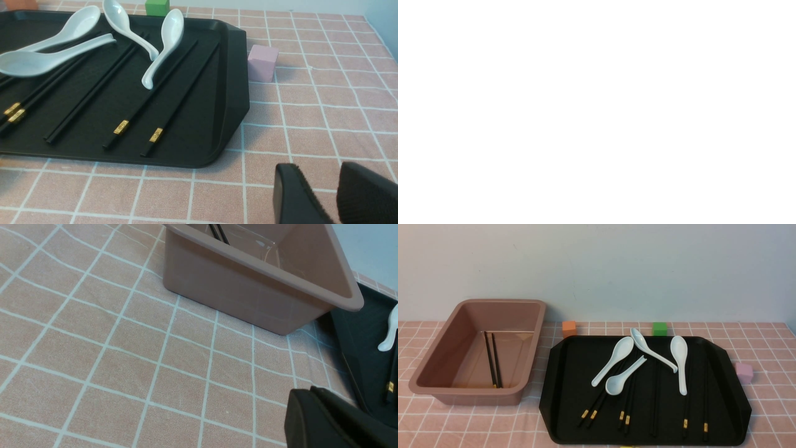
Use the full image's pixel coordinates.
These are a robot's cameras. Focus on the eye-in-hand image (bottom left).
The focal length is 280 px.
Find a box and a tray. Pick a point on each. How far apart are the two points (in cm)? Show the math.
Box: at (236, 295), depth ~ 29.3 cm
Tray: at (363, 348), depth ~ 39.1 cm
Gap in the image plane ~ 19.7 cm
Depth gap = 39.1 - 29.3 = 9.8 cm
Total distance = sqrt(gap in the image plane**2 + depth gap**2) = sqrt(19.7**2 + 9.8**2) = 22.0 cm
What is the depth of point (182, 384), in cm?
24.2
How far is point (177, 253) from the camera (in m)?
0.26
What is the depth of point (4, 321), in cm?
21.4
